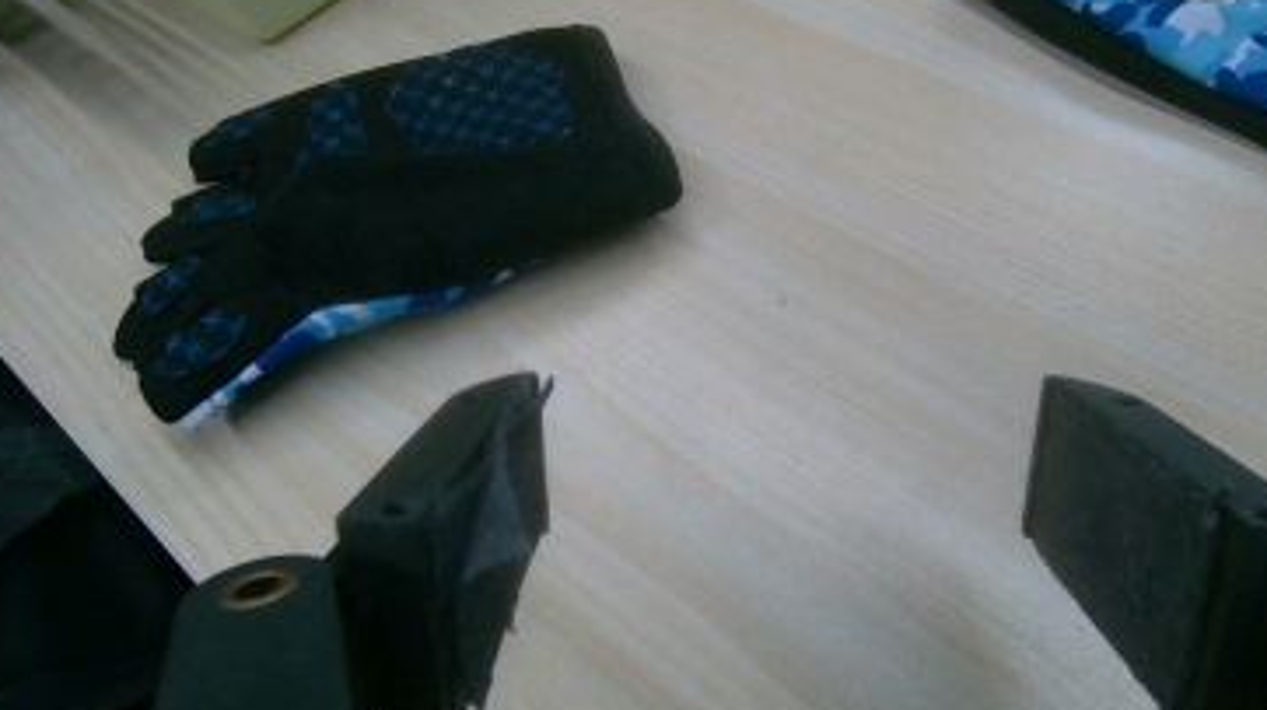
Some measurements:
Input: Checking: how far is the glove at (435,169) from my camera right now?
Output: 16.2 cm
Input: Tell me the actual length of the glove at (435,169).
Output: 11.9 cm
